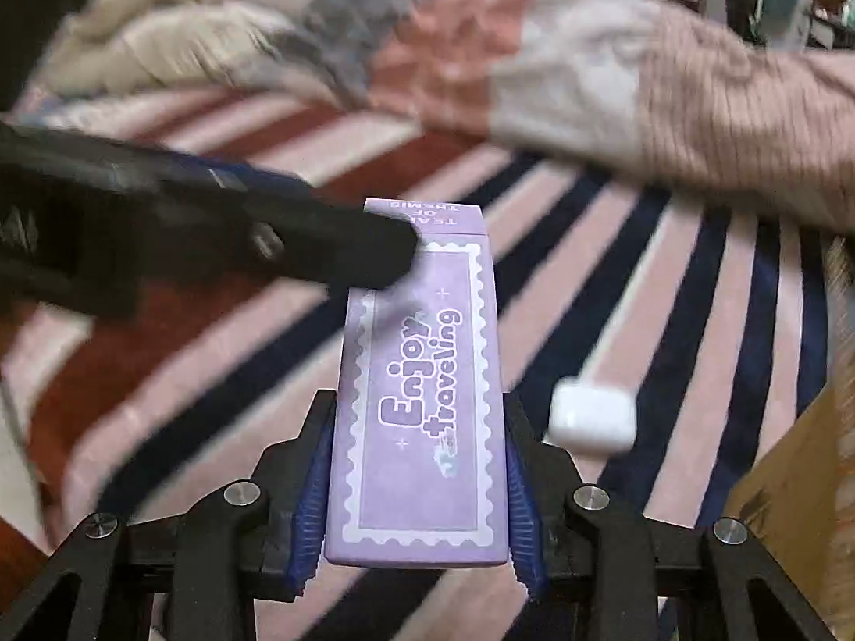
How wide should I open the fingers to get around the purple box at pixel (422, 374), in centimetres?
around 3.6 centimetres
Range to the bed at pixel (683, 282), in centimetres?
around 36.6 centimetres
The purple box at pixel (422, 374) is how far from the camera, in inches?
around 4.1 inches
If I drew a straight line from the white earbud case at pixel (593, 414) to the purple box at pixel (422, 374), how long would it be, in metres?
around 0.183 metres
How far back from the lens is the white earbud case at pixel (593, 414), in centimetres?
around 24.8 centimetres
